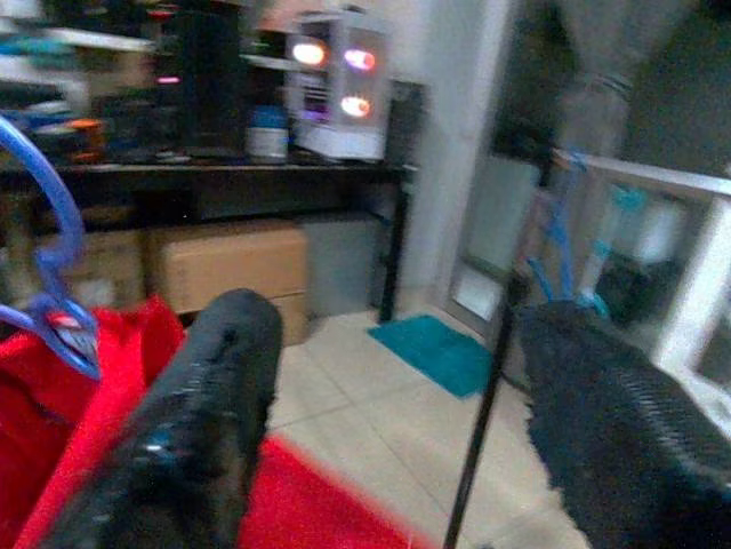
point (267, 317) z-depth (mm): 89
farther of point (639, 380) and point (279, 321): point (279, 321)
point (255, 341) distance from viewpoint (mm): 77
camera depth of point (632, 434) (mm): 64
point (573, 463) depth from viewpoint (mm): 74
